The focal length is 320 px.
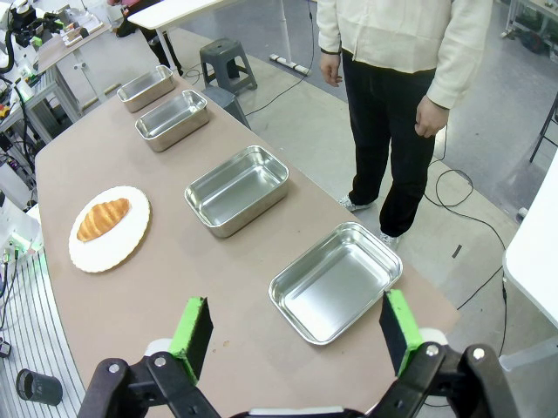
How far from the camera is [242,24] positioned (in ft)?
10.892

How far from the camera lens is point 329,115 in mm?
2136

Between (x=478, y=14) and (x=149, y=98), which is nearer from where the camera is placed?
(x=478, y=14)

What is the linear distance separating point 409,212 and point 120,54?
3.963 metres

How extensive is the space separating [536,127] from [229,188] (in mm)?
2440

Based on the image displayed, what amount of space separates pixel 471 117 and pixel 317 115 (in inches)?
44.98

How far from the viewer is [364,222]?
5.252 feet

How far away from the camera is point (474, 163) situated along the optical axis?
167.3 centimetres

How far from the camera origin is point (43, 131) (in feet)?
5.925

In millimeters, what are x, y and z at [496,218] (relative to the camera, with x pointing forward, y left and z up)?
(1446, -1193, -14)

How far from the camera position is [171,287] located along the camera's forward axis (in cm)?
53.5

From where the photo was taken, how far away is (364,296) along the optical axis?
1.557ft

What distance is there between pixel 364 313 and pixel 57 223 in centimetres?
75.3

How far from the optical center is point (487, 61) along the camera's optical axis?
232.8 cm

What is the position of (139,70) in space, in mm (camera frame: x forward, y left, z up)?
(2920, 1507, 1564)

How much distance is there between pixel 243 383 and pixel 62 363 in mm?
563

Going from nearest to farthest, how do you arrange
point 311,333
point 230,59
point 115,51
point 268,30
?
point 311,333 → point 230,59 → point 268,30 → point 115,51

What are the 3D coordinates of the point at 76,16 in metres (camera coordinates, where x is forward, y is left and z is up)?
(1.846, 1.702, 1.673)

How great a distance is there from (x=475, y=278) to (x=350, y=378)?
1.232m

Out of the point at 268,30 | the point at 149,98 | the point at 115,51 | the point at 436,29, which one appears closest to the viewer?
the point at 436,29

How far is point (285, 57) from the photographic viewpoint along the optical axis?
2.640 m

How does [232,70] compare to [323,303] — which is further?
[232,70]
